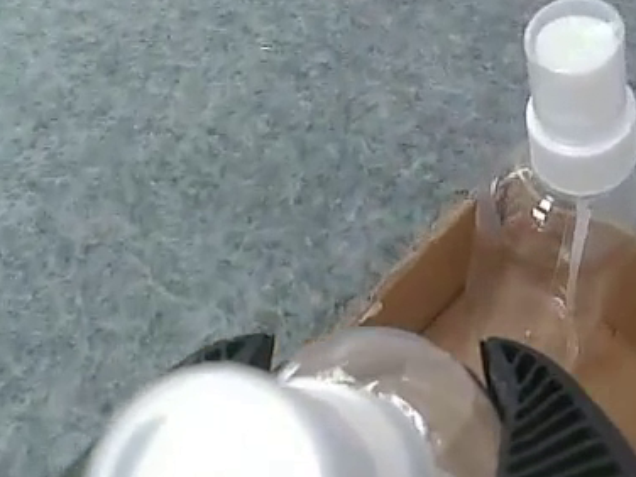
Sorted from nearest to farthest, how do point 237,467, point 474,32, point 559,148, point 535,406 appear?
point 237,467 < point 535,406 < point 559,148 < point 474,32

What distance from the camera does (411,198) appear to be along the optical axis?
0.358 meters

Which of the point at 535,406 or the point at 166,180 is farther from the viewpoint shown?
the point at 166,180

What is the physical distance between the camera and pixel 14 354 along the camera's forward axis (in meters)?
0.355

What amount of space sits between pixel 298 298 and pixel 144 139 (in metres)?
0.124

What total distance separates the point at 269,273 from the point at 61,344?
9.6cm

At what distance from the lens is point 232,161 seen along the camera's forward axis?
384 mm

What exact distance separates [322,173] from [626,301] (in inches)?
6.03

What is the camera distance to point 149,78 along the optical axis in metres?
0.416

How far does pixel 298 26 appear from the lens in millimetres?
420

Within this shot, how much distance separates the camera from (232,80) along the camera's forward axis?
1.334 ft

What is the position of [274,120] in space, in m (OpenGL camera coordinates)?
(-0.022, 0.060, -0.390)

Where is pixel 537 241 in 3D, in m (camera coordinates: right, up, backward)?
(0.077, -0.001, -0.261)

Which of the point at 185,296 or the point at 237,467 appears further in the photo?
the point at 185,296

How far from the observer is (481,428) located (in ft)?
0.393

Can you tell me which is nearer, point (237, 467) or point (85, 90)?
point (237, 467)

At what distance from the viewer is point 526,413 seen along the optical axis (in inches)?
4.44

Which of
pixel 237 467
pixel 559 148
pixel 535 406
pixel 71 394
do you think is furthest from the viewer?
pixel 71 394

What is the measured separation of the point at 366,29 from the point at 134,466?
36.8 centimetres

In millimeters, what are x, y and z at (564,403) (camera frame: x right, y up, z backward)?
(37, -25, -112)

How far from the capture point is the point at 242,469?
72 millimetres

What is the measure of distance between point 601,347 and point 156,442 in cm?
28.1

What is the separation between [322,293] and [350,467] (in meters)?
0.268
